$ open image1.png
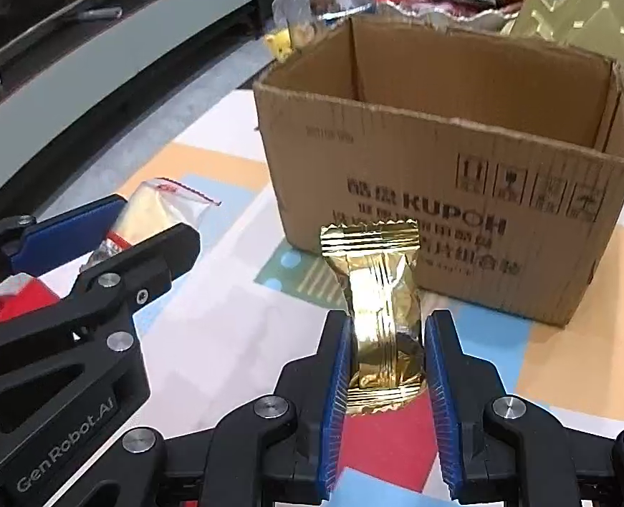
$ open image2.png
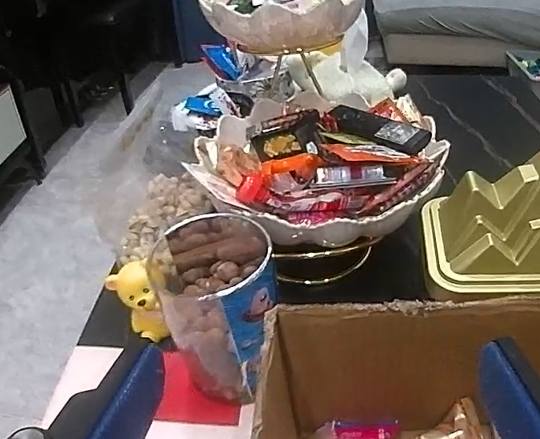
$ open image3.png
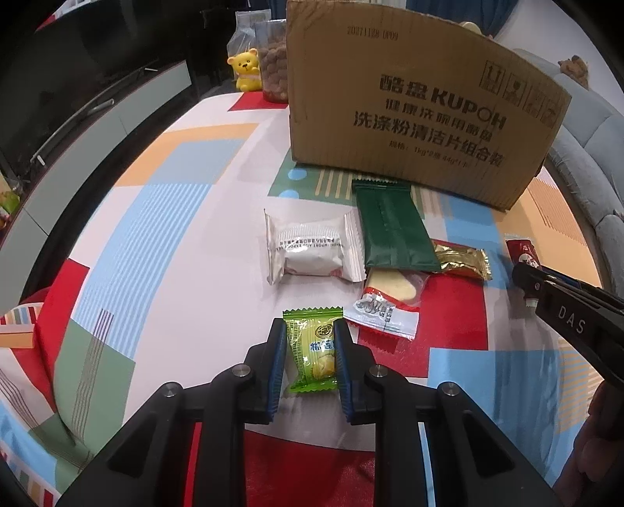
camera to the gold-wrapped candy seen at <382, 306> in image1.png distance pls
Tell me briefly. 124 millimetres from the camera.
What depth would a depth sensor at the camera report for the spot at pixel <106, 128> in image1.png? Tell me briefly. It's 1424 millimetres away.
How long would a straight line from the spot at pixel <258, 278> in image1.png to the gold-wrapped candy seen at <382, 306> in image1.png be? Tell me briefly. roughly 253 millimetres
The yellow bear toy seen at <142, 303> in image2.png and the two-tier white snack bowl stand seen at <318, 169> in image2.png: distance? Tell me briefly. Around 216 millimetres, point to point.
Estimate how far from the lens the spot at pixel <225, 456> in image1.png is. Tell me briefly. Approximately 73 millimetres.
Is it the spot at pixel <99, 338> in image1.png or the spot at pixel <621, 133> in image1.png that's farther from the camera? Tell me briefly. I think the spot at pixel <621, 133> in image1.png.
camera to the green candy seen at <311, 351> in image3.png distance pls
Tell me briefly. 112 millimetres from the camera.
